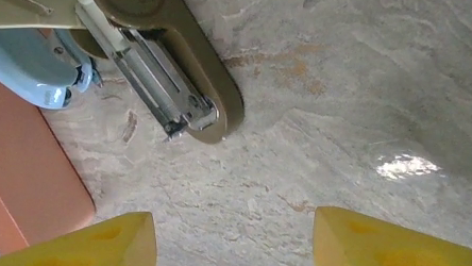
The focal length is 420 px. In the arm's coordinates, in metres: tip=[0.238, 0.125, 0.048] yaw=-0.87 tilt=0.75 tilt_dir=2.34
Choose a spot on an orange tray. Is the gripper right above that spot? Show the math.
Orange tray: pixel (17, 172)
Spot straight below the gripper: (321, 151)
Error right in the picture ≈ -0.171 m
Error up in the picture ≈ -0.085 m
Picture right, in the arm's axes = (cos(yaw), sin(yaw)) = (cos(-0.87), sin(-0.87)) = (0.645, -0.764)
Picture up, in the arm's axes = (-sin(yaw), cos(yaw)) = (0.764, 0.645)
Move = error right × picture right + error up × picture up = -0.171 × (0.645, -0.764) + (-0.085) × (0.764, 0.645) = (-0.175, 0.076) m
Goal = tip + move = (0.238, 0.125) + (-0.175, 0.076) = (0.063, 0.201) m
Distance to move = √((-0.175)² + 0.076²) = 0.191 m
Lined up (within 0.02 m)? 0.191 ≥ 0.02, so no
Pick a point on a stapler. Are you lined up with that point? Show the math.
Stapler: pixel (167, 70)
Spot straight below the gripper: (321, 151)
Error right in the picture ≈ -0.044 m
Error up in the picture ≈ 0.018 m
Picture right, in the arm's axes = (cos(yaw), sin(yaw)) = (cos(-0.87), sin(-0.87)) = (0.645, -0.764)
Picture up, in the arm's axes = (-sin(yaw), cos(yaw)) = (0.764, 0.645)
Move = error right × picture right + error up × picture up = -0.044 × (0.645, -0.764) + 0.018 × (0.764, 0.645) = (-0.015, 0.045) m
Goal = tip + move = (0.238, 0.125) + (-0.015, 0.045) = (0.223, 0.170) m
Distance to move = √((-0.015)² + 0.045²) = 0.047 m
Lined up (within 0.02 m)? 0.047 ≥ 0.02, so no
